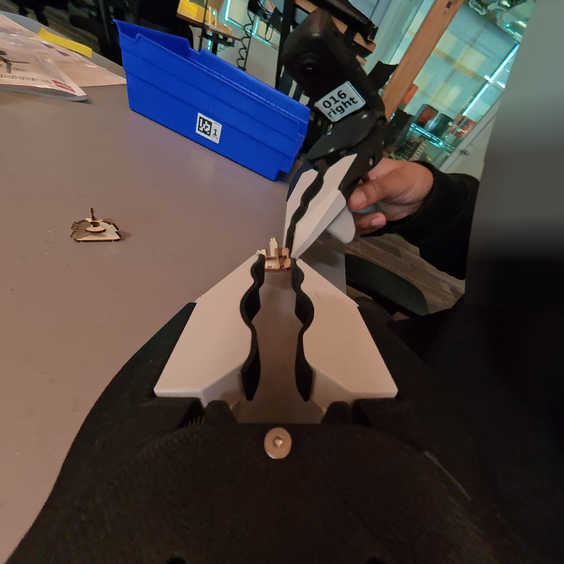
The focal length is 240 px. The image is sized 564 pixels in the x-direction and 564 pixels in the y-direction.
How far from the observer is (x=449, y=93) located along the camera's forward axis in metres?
4.247

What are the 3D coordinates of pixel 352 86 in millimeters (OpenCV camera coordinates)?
(61, -170, 206)

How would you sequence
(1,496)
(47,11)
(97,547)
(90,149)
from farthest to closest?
(47,11), (90,149), (1,496), (97,547)

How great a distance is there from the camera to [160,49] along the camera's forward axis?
1.069 ft

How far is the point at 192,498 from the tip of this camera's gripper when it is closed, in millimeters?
123

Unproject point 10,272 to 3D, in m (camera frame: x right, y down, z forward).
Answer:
(-0.178, -0.006, 0.156)

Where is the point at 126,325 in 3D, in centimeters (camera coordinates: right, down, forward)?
(-10.7, 3.0, 16.2)

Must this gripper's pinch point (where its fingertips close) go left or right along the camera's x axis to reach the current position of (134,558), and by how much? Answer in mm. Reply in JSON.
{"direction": "left", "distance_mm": 23}

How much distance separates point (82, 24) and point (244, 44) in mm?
3148

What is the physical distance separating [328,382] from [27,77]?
51.9 cm

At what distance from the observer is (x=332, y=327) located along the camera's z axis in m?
0.084

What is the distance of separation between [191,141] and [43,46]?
0.321 m

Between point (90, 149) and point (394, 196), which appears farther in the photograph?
point (90, 149)

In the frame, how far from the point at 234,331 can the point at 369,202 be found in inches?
7.49

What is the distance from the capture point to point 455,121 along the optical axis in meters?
4.186

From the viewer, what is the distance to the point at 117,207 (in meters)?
0.233

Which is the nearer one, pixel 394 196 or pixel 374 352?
pixel 374 352

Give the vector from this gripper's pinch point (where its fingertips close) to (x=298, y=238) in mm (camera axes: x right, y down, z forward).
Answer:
(13, -21, 40)

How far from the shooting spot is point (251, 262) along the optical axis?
0.402ft

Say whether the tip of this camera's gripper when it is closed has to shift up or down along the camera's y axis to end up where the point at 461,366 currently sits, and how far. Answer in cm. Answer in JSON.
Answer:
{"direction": "down", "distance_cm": 8.7}

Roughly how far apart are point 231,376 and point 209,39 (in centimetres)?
482.0

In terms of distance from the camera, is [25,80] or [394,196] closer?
[394,196]

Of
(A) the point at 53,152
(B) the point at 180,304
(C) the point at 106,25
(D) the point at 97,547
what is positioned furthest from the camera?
(C) the point at 106,25

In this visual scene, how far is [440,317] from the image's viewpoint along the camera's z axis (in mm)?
271

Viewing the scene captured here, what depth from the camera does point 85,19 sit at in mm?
1686

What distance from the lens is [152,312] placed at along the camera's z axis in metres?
0.176

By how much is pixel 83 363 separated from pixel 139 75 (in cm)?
42.8
